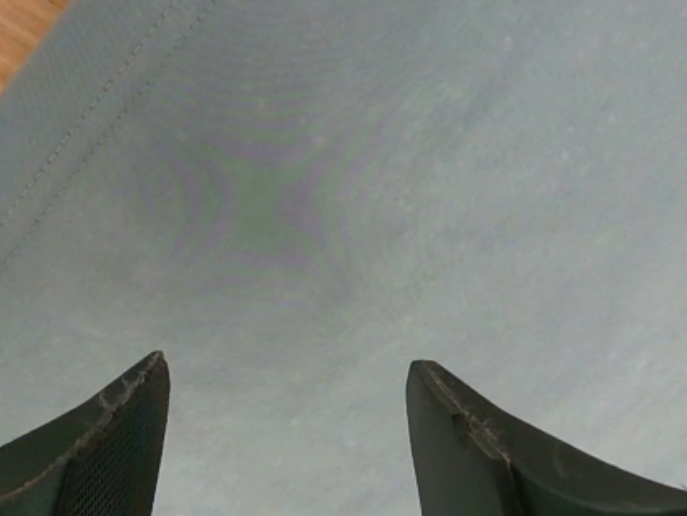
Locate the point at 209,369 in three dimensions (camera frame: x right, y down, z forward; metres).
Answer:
(-0.038, 0.032, 0.182)

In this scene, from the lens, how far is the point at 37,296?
6.30 inches

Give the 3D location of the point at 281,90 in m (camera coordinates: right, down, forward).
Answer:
(-0.016, -0.042, 0.165)

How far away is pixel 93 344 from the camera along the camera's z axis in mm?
169

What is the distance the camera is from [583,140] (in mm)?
200

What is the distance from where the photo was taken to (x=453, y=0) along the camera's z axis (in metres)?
0.17

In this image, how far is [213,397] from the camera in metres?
0.19

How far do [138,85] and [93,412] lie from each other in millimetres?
82

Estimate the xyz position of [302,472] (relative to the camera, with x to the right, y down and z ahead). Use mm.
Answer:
(-13, 69, 205)

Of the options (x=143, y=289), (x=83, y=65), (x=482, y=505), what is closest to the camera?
(x=482, y=505)

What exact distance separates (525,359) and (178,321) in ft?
0.38

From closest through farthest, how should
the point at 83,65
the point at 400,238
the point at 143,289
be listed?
the point at 83,65
the point at 143,289
the point at 400,238

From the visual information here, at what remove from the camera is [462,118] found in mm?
184

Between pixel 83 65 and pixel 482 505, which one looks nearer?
pixel 482 505

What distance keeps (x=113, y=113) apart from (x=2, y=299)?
0.177 feet

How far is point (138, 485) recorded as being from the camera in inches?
4.56

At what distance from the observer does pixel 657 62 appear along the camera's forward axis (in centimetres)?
20.0

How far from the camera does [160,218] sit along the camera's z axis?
0.539 ft

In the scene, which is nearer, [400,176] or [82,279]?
[82,279]

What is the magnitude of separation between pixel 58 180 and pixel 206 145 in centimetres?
3.6

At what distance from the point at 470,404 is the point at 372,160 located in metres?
0.09

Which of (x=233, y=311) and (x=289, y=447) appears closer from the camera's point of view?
(x=233, y=311)

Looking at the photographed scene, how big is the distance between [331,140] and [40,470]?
116 millimetres
